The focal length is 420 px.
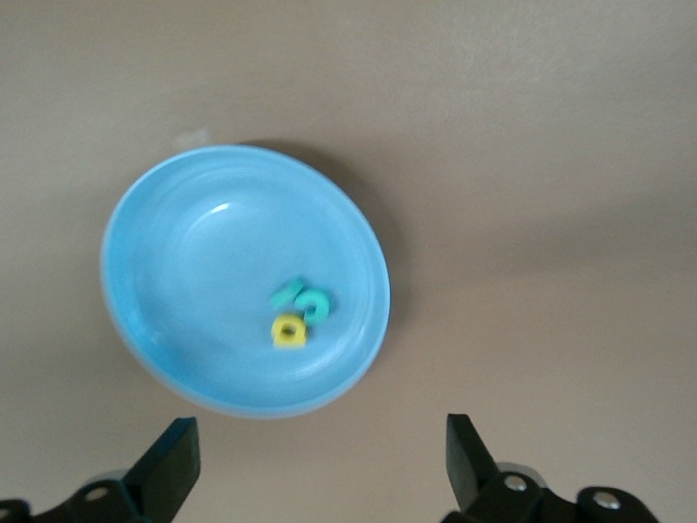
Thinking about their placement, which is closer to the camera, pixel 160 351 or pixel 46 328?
pixel 160 351

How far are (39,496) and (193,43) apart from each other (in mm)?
442

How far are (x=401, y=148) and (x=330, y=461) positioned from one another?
26.5 centimetres

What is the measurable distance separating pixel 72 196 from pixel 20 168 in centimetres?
3.9

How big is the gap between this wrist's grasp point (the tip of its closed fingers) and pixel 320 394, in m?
0.15

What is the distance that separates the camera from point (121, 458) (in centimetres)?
38.2

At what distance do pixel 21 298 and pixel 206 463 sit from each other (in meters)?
0.20

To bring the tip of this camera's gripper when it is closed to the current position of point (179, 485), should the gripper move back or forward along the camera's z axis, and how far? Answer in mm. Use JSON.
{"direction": "back", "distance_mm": 32}

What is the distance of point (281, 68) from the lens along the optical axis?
256 millimetres

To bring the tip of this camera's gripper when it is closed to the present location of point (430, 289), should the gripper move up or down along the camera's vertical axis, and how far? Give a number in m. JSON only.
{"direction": "up", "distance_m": 0.046}

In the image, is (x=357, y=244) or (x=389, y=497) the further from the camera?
(x=389, y=497)

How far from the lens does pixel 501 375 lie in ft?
1.05

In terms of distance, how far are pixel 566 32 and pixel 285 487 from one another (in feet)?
1.32

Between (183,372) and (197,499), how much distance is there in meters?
0.16

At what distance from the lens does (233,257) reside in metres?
0.29

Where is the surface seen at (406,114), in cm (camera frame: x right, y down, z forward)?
(3.4, -9.3, 25.9)

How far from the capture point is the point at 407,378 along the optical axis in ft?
1.07

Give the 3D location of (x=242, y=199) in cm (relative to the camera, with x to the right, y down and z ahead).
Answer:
(-7.2, -4.4, 27.8)

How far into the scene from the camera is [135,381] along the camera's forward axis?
35.0 cm

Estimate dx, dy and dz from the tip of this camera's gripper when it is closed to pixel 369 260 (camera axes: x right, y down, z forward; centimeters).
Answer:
(2.2, -6.6, 11.4)

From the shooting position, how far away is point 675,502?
1.140 ft

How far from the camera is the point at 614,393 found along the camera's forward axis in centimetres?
31.6

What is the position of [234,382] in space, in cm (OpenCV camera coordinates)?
(-9.1, 9.0, 32.5)

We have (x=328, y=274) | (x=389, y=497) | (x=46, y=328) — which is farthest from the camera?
(x=389, y=497)

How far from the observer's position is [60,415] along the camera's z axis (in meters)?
0.37

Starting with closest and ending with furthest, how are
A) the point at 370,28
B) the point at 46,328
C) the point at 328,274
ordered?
1. the point at 370,28
2. the point at 328,274
3. the point at 46,328

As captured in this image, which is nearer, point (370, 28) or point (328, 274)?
point (370, 28)
